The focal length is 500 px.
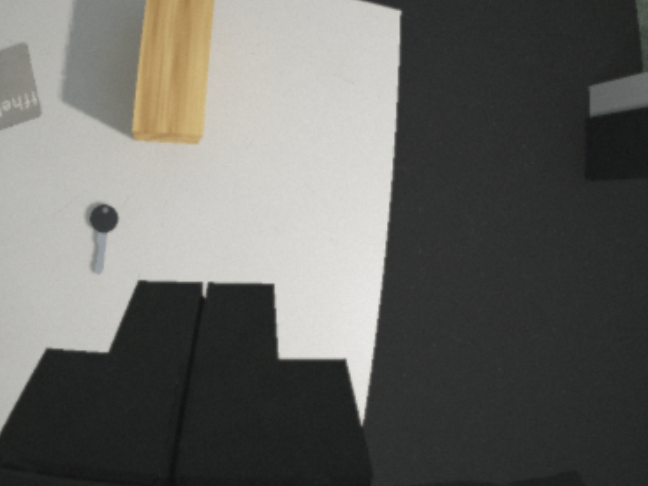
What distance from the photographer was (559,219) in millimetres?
1460

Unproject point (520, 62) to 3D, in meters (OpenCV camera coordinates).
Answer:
(0.605, -0.535, 1.383)

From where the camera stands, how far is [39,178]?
0.924ft

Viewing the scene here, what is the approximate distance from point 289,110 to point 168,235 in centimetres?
11.7

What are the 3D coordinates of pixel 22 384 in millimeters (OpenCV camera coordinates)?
(-199, 97, 284)

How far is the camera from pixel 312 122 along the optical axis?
33.9 cm

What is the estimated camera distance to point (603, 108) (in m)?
1.432

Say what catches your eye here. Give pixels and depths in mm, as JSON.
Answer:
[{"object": "key", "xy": [103, 229], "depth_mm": 294}, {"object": "block", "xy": [173, 67], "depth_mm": 266}]

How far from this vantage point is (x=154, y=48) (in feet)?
0.859

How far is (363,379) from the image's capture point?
364 mm

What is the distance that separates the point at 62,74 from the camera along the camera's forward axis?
0.281 meters

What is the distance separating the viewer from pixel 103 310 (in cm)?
30.0
